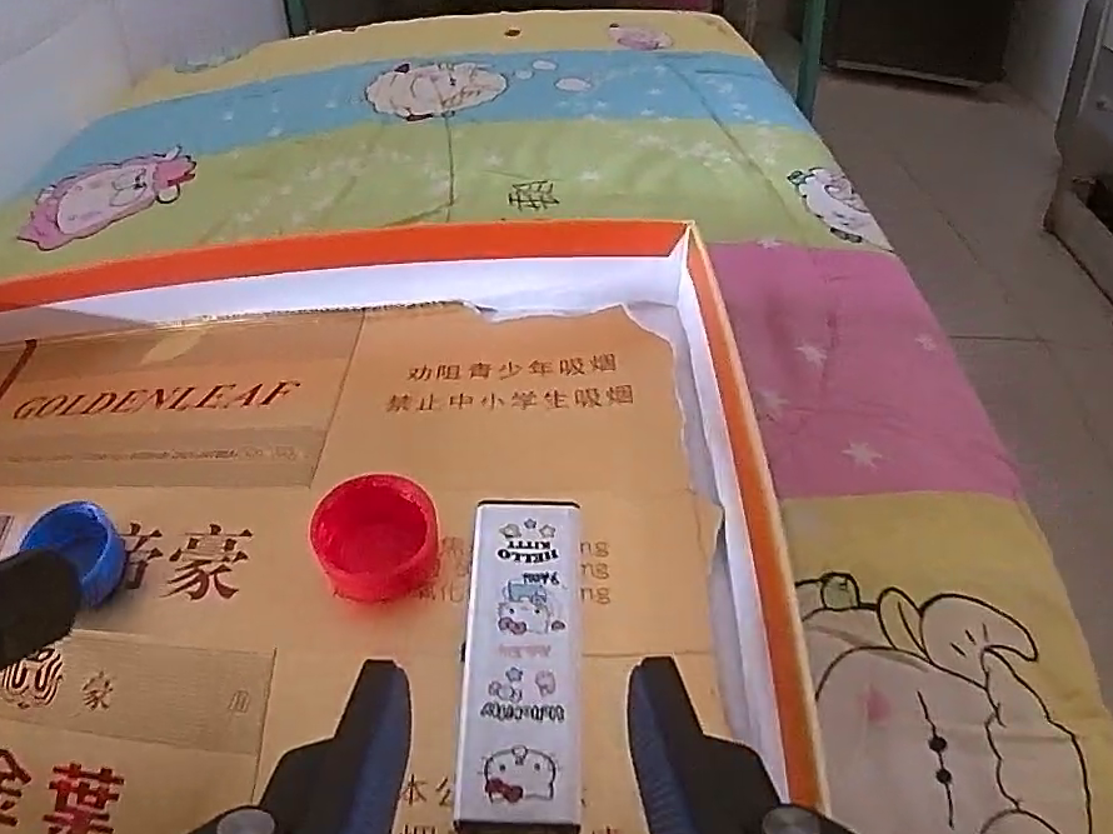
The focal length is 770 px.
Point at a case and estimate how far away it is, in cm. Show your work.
Pixel: (518, 609)
Edges: (462, 669), (580, 669)
Apparent span = 580 - 462 = 118 px
True span: about 2.5 cm
Depth = focal length * true span / apparent span = 770 * 2.5 / 118 = 16.3 cm
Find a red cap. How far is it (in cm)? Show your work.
Pixel: (374, 539)
Edges: (312, 553), (439, 524)
Apparent span = sqrt((439 - 312)^2 + (553 - 524)^2) = 130 px
True span: about 3.1 cm
Depth = focal length * true span / apparent span = 770 * 3.1 / 130 = 18.4 cm
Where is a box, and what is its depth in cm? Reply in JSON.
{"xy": [333, 260], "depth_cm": 24.7}
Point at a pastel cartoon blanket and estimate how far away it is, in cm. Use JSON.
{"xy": [857, 385], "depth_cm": 23.0}
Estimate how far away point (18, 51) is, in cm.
39.4
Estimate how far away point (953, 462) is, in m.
0.21
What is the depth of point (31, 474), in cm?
21.5
